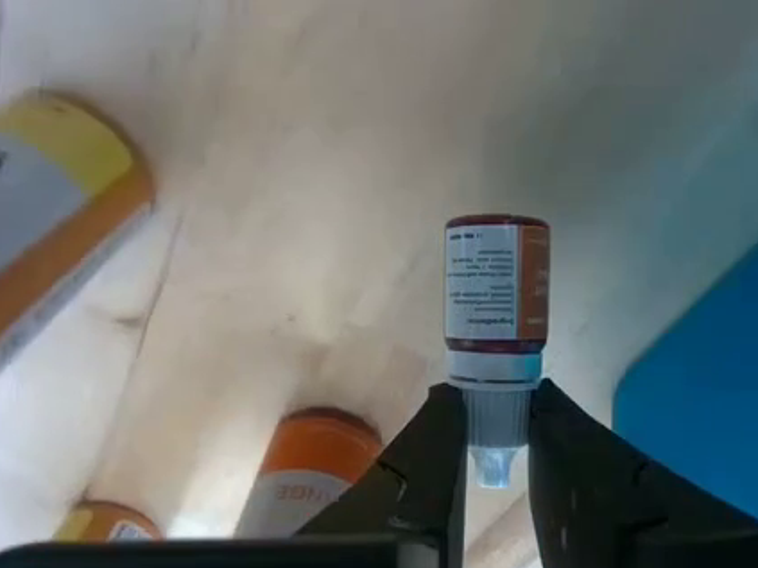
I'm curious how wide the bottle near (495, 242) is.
16 mm
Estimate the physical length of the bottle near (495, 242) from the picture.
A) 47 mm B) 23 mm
A)
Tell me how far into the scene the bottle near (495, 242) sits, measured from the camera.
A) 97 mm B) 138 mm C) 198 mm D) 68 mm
A)
